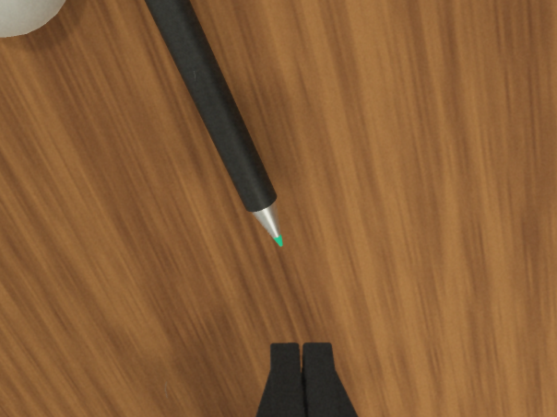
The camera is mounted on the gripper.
Can you tell if the marker seen at 213,99 is more than 10 cm away from the camera? (yes/no)
yes
What is the distance between the camera and pixel 414,86? Report lengths in centimetres.
21.1 cm
For my depth test, please say which of pixel 436,61 and pixel 71,238 is the farther object.
pixel 71,238
Who's closer to the camera, pixel 76,349 or pixel 472,147?
pixel 472,147
what is distance of pixel 200,261 to the camera
Report lengths in centimetres.
26.0 cm
Between the marker seen at 213,99 and pixel 132,360, what's the distance? Report lengths in centimetres.
15.5 cm
